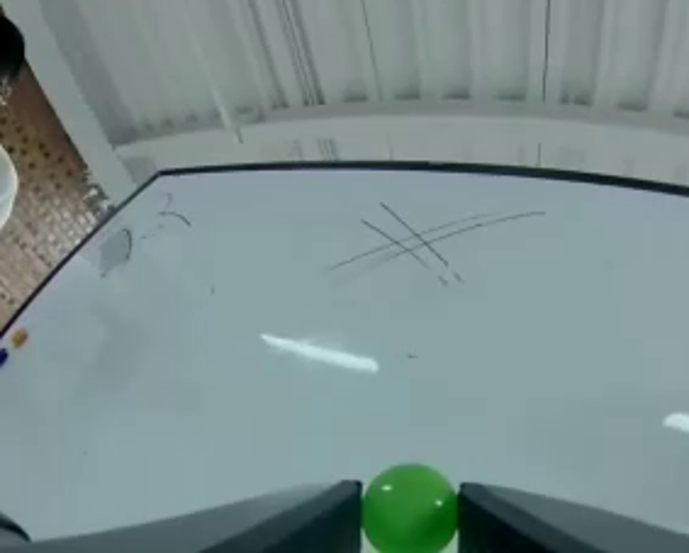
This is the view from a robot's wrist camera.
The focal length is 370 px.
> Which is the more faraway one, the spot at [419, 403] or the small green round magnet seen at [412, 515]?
the spot at [419, 403]
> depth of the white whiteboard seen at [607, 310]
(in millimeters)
249 millimeters
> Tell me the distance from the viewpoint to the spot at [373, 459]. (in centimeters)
22.8 centimeters
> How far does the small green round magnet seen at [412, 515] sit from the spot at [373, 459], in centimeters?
14.4 centimeters
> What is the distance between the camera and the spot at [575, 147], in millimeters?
1314 millimeters
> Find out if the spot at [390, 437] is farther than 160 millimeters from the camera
yes
